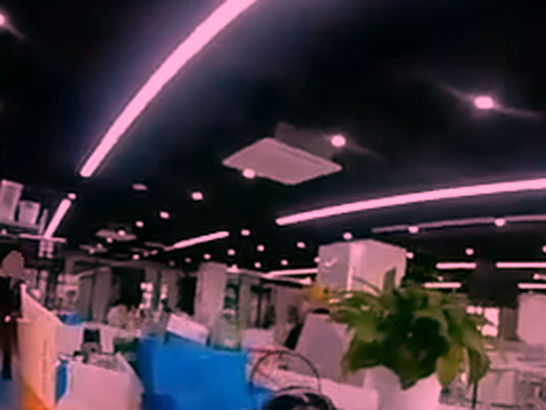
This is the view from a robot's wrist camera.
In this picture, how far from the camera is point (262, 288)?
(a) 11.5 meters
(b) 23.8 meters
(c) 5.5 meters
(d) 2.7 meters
(c) 5.5 meters

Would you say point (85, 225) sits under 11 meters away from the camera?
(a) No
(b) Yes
(b) Yes

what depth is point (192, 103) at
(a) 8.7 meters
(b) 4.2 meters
(b) 4.2 meters

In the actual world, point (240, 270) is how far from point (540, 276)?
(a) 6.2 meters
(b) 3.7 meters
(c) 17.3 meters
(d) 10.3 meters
(b) 3.7 meters

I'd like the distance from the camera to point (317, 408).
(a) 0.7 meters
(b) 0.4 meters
(b) 0.4 meters

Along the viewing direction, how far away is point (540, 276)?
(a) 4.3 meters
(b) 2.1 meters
(a) 4.3 meters

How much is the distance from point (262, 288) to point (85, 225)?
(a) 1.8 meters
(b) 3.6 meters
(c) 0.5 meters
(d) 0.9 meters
(b) 3.6 meters

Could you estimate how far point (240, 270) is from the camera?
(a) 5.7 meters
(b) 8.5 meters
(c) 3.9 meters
(a) 5.7 meters

